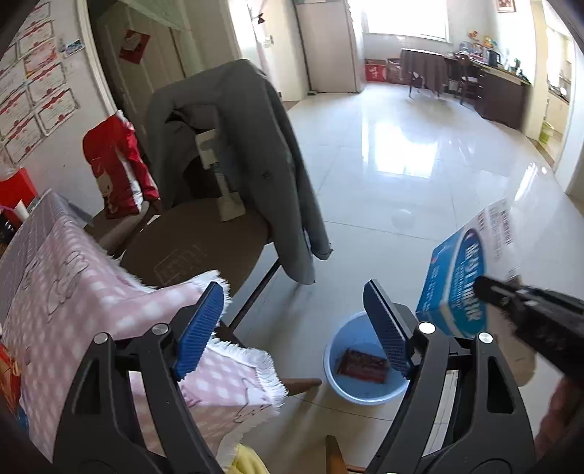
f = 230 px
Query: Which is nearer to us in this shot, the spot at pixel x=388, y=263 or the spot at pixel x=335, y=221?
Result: The spot at pixel x=388, y=263
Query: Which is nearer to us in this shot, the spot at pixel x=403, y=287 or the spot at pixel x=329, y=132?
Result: The spot at pixel x=403, y=287
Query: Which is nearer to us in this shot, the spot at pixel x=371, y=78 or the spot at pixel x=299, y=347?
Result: The spot at pixel x=299, y=347
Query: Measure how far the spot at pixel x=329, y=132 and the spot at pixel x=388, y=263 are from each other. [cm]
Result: 136 centimeters
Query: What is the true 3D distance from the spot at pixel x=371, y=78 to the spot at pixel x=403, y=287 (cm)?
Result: 365 centimeters
